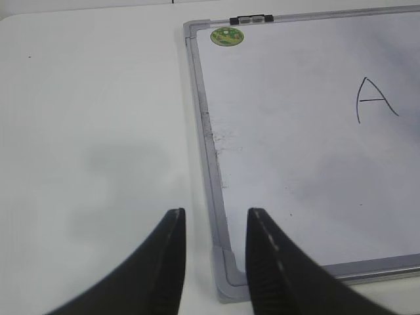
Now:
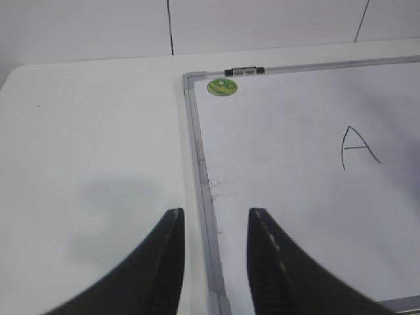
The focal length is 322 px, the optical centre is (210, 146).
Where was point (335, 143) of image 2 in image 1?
[349, 95]
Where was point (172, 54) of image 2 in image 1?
[173, 3]
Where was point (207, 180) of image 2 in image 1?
[211, 133]
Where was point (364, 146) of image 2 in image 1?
[381, 98]
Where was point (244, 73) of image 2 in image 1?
[251, 21]
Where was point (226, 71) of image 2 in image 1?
[231, 20]
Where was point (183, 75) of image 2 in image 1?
[184, 24]
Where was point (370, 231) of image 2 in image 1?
[385, 186]
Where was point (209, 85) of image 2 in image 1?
[213, 34]
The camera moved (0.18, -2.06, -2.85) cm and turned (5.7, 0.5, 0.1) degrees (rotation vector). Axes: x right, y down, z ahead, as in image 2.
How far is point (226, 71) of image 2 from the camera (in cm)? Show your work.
In image 1: (231, 20)
Lens distortion: small
Without the rotation = (231, 20) rotated by (-5.7, -0.5, -0.1) degrees = (227, 56)
Disparity in y = 56 - 71 = -15 px
Pixels from centre = 56 - 146 = -90 px
Depth = (focal length * move down - pixels from centre * move ahead) / disparity = (322 * (-2.06) - (-90) * (-2.85)) / (-15) = (-663.32 - 256.5) / (-15) = -919.82 / (-15) = 61.3 cm
